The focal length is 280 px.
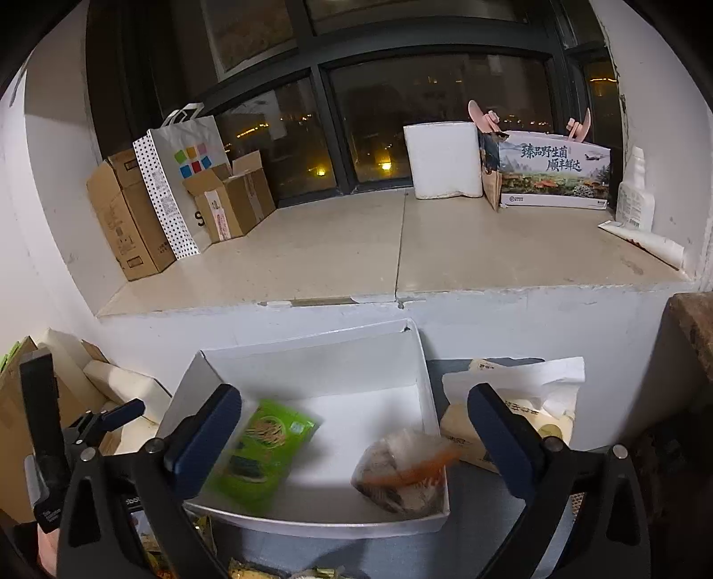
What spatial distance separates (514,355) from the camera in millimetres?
330

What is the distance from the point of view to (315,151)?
730mm

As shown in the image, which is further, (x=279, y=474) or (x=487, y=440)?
(x=279, y=474)

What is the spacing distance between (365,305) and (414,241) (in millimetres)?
162

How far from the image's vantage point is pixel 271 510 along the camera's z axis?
9.48 inches

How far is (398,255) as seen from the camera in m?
0.40

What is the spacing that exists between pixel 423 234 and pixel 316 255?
183 millimetres

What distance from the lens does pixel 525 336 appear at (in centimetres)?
30.7

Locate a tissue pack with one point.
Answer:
(513,401)

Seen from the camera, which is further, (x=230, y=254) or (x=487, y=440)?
(x=230, y=254)

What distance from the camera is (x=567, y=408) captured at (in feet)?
0.61

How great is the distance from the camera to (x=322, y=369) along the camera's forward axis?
0.33 m

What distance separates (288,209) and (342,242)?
0.40 m

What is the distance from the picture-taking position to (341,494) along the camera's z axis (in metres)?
0.25

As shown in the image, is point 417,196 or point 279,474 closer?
point 279,474

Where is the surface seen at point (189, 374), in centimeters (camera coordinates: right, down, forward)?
(-20.8, 8.5, 30.0)

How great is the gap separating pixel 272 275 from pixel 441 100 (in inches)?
25.52

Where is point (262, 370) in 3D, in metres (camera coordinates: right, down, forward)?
(-0.116, 0.081, 0.339)
